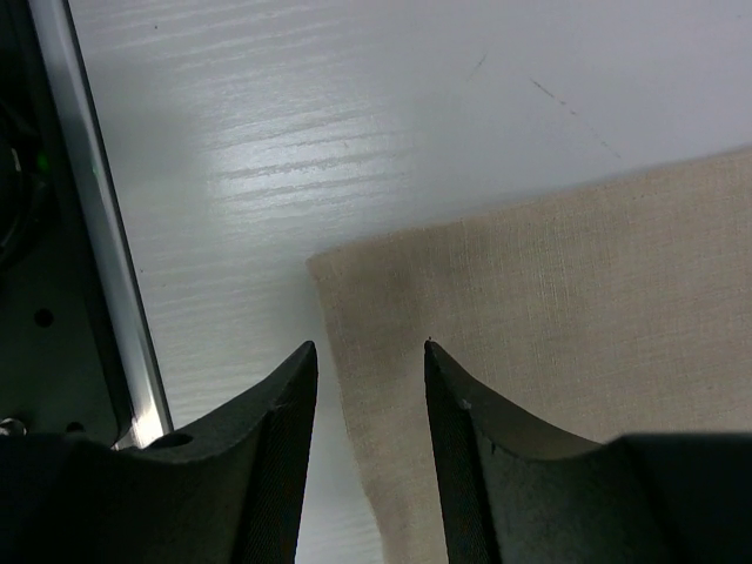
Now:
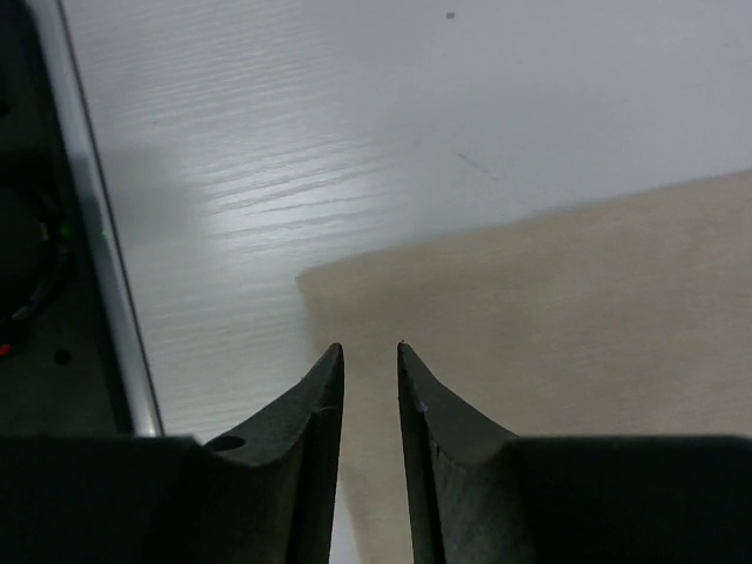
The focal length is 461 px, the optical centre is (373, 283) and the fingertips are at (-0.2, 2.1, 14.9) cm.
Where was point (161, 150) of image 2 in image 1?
[162, 64]
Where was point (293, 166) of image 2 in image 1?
[326, 89]
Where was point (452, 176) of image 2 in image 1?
[520, 109]
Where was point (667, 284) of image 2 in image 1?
out of view
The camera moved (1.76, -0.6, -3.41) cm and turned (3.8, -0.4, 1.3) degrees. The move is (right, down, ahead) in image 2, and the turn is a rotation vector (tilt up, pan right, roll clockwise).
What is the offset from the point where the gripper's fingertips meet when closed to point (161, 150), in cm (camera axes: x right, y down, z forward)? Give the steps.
Same point in image 1: (162, 64)
Lens distortion: small
Corrected for the turn = (162, 64) rotated by (-3.8, 0.4, -1.3) degrees = (167, 106)
Shift in y = 106 - 150 = -44 px
Pixels from centre = 106 - 283 = -177 px
Depth = (focal length × move down - pixels from centre × move ahead) / shift = (461 × (-0.6) - (-177) × (-3.41)) / (-44) = (-276.6 - 603.57) / (-44) = -880.17 / (-44) = 20.0 cm
Right of the camera = (x - centre x) × depth / focal length = (161 - 373) × 20.0 / 461 = -9.2 cm
Down from the camera = (y - centre y) × depth / focal length = (150 - 283) × 20.0 / 461 = -5.8 cm
Offset = (right, down, depth) - fingertips = (-9.2, -5.8, 20.0) - (-0.2, 2.1, 14.9) = (-9.0, -7.9, 5.1) cm
Would closing now pinch that exact spot? no
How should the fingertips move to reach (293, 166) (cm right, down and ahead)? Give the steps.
Same point in image 1: (326, 89)
Lens distortion: small
Corrected for the turn = (326, 89) rotated by (-3.8, 0.4, -1.3) degrees = (326, 125)
Shift in y = 125 - 166 = -41 px
Pixels from centre = 125 - 283 = -158 px
Depth = (focal length × move down - pixels from centre × move ahead) / shift = (461 × (-0.6) - (-158) × (-3.41)) / (-41) = (-276.6 - 538.78) / (-41) = -815.38 / (-41) = 19.9 cm
Right of the camera = (x - centre x) × depth / focal length = (293 - 373) × 19.9 / 461 = -3.5 cm
Down from the camera = (y - centre y) × depth / focal length = (166 - 283) × 19.9 / 461 = -5.1 cm
Offset = (right, down, depth) - fingertips = (-3.5, -5.1, 19.9) - (-0.2, 2.1, 14.9) = (-3.3, -7.2, 5.0) cm
Would closing now pinch that exact spot? no
